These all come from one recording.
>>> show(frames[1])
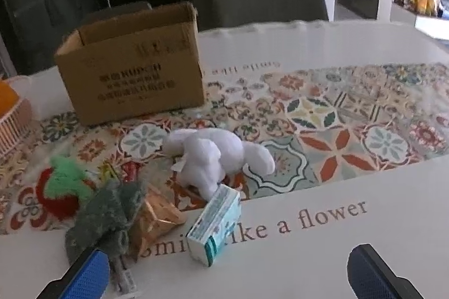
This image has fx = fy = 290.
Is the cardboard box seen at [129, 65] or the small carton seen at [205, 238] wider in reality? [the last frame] cardboard box
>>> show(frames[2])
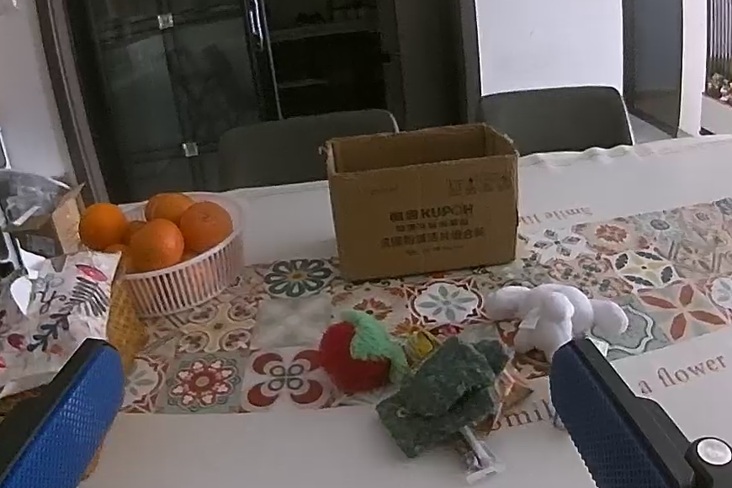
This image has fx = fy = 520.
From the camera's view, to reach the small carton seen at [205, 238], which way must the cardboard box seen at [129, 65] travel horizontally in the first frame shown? right
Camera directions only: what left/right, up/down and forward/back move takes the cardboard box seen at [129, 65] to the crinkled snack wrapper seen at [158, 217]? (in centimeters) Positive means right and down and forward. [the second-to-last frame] (7.5, 21.0, -10.4)
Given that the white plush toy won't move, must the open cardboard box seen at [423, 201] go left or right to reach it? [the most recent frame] right
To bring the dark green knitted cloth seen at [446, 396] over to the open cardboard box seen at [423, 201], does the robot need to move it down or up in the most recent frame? up
